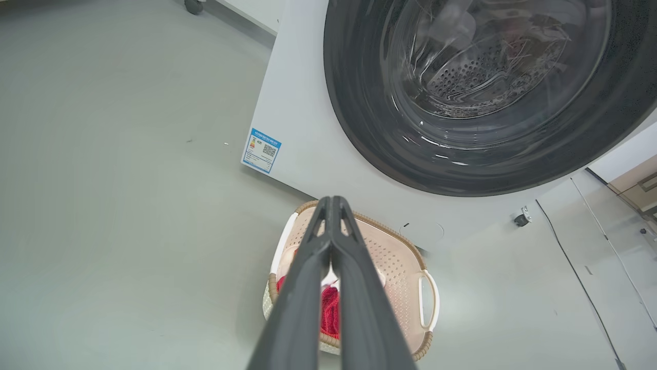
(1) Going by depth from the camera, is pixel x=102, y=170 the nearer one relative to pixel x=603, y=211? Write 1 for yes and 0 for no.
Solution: 1
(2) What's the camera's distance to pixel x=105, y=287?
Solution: 0.372 metres
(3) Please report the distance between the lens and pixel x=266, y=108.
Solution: 0.480 metres
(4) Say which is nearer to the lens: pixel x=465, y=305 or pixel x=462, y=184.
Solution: pixel x=462, y=184
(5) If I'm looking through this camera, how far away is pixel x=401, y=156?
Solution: 0.466 metres
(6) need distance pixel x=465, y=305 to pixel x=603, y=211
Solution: 2.351 metres
